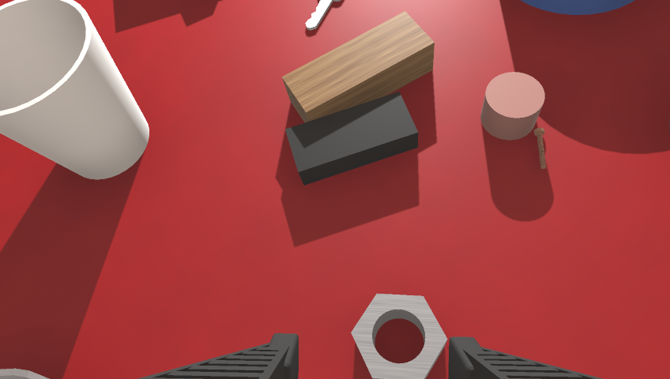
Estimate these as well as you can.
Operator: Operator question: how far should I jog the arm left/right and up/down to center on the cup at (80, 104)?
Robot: 0.143 m to the left and 0.079 m up
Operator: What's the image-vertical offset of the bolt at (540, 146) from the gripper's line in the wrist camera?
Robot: 0.058 m up
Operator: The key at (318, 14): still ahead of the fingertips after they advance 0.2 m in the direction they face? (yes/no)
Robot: yes
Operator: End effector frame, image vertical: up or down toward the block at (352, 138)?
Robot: up
